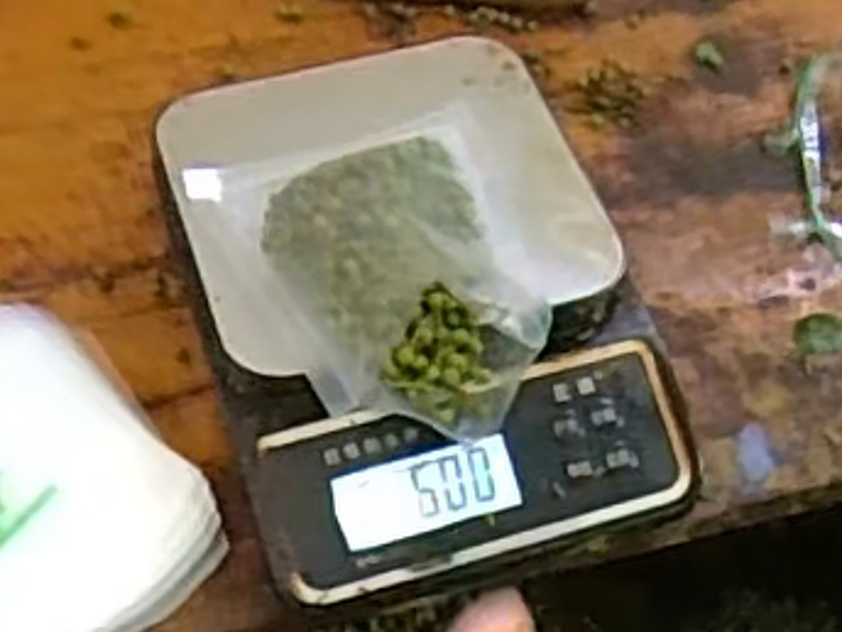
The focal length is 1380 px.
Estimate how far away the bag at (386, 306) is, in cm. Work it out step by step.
Edges: (363, 149), (478, 440)
Physical size: about 10.2 cm
Size in pixels = sqrt((478 - 363)^2 + (440 - 149)^2) = 313 px
Depth = focal length * physical size / size in pixels = 1380 * 10.2 / 313 = 45.0 cm
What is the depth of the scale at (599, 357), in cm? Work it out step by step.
Edges: (352, 58), (504, 572)
Physical size: about 19.5 cm
Size in pixels = sqrt((504 - 352)^2 + (572 - 58)^2) = 536 px
Depth = focal length * physical size / size in pixels = 1380 * 19.5 / 536 = 50.2 cm
